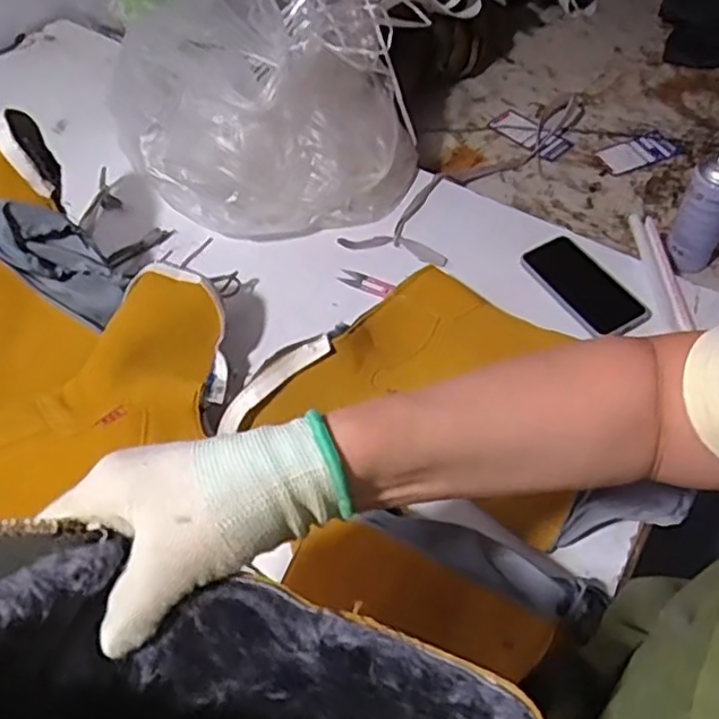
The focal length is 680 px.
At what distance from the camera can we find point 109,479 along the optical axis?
28.9cm

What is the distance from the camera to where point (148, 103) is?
2.898 ft

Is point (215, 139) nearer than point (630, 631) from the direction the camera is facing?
No

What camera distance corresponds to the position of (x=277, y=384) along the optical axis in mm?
652

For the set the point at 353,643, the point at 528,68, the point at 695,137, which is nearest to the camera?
the point at 353,643

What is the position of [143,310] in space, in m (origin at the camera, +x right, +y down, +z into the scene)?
(-0.213, -0.050, 0.699)

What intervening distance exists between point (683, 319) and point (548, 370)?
0.534m

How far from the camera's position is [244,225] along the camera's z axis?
33.62 inches

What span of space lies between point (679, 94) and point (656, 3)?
265 millimetres

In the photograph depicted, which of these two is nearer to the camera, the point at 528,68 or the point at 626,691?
the point at 626,691

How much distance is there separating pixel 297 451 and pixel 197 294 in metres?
0.452

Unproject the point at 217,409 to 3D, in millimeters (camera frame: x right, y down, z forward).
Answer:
(-137, 47, 689)

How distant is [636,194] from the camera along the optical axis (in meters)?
0.988

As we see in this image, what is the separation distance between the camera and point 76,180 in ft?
3.252

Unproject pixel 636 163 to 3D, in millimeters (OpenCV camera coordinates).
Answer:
(442, -313, 1035)

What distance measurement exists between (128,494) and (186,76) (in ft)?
2.016

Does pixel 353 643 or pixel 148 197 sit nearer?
pixel 353 643

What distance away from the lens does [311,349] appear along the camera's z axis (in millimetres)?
651

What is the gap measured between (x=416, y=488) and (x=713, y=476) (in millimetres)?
163

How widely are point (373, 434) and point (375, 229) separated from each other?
61.1 centimetres

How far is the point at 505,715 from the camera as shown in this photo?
0.885 feet

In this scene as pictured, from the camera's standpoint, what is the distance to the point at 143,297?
0.702 metres

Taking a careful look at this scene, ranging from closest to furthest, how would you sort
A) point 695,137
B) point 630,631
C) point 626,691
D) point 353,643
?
point 353,643, point 626,691, point 630,631, point 695,137
